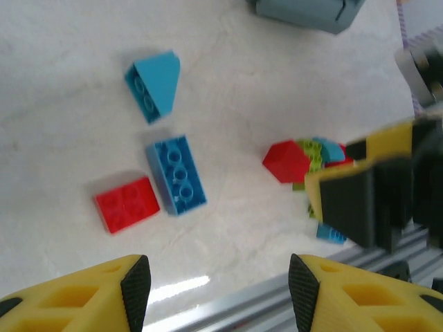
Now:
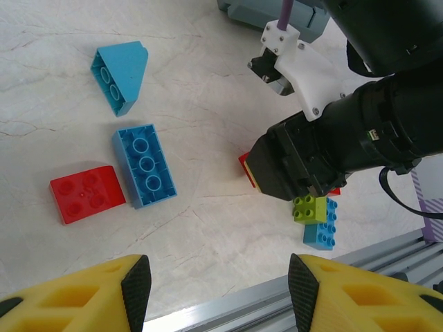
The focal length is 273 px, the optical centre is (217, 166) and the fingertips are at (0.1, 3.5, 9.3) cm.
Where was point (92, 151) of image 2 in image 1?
[129, 161]
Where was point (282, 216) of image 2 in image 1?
[298, 213]
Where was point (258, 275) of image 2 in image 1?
[275, 269]
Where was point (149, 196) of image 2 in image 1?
[183, 204]
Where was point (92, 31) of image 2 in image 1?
[123, 36]
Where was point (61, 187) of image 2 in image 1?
[106, 201]
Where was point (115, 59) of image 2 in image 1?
[150, 72]
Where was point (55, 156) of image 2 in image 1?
[96, 168]
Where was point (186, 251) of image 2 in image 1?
[212, 250]
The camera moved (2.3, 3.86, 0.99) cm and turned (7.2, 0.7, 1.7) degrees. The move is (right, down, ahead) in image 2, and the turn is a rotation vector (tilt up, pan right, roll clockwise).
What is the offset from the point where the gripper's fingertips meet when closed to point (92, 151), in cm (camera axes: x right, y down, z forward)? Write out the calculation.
Same point in image 1: (129, 161)
Lens distortion: small
Corrected for the turn = (129, 161) rotated by (-7.2, -0.7, -1.7) degrees = (125, 198)
Disparity in y = 198 - 151 = 47 px
Pixels from centre = 198 - 166 = 32 px
Depth = (focal length * move down - pixels from centre * move ahead) / disparity = (273 * 3.86 - 32 * 0.99) / 47 = (1053.78 - 31.68) / 47 = 1022.1 / 47 = 21.7 cm
Right of the camera = (x - centre x) * depth / focal length = (92 - 217) * 21.7 / 273 = -9.9 cm
Down from the camera = (y - centre y) * depth / focal length = (151 - 166) * 21.7 / 273 = -1.2 cm
From the fingertips = (right, down, depth) - fingertips = (-9.9, -1.2, 21.7) - (0.1, 3.5, 9.3) = (-10.0, -4.7, 12.4) cm
Would closing now pinch that exact spot? no
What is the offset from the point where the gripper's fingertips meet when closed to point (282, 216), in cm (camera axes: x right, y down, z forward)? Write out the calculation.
Same point in image 1: (298, 213)
Lens distortion: small
Corrected for the turn = (298, 213) rotated by (-7.2, -0.7, -1.7) degrees = (299, 247)
Disparity in y = 247 - 216 = 31 px
Pixels from centre = 247 - 166 = 81 px
Depth = (focal length * move down - pixels from centre * move ahead) / disparity = (273 * 3.86 - 81 * 0.99) / 31 = (1053.78 - 80.19) / 31 = 973.59 / 31 = 31.4 cm
Right of the camera = (x - centre x) * depth / focal length = (282 - 217) * 31.4 / 273 = 7.5 cm
Down from the camera = (y - centre y) * depth / focal length = (216 - 166) * 31.4 / 273 = 5.8 cm
From the fingertips = (right, down, depth) - fingertips = (7.5, 5.8, 31.4) - (0.1, 3.5, 9.3) = (7.4, 2.3, 22.1) cm
Would closing now pinch that exact spot? no
